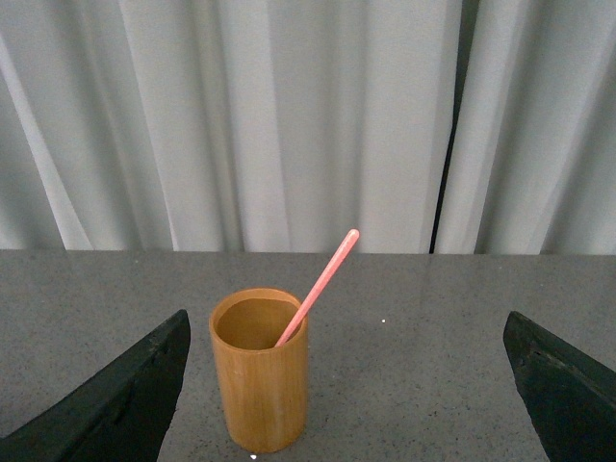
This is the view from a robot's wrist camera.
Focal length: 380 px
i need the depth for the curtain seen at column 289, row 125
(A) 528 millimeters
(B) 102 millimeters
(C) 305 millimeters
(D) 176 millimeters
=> A
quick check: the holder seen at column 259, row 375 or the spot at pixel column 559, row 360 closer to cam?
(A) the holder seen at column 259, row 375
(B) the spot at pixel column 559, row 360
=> B
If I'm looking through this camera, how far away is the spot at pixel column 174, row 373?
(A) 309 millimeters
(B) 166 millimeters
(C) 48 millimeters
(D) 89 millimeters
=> D
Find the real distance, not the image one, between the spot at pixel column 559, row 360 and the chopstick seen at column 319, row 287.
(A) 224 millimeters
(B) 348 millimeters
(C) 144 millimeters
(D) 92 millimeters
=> A
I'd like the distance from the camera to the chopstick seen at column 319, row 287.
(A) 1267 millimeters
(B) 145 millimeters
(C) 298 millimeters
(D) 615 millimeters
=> C
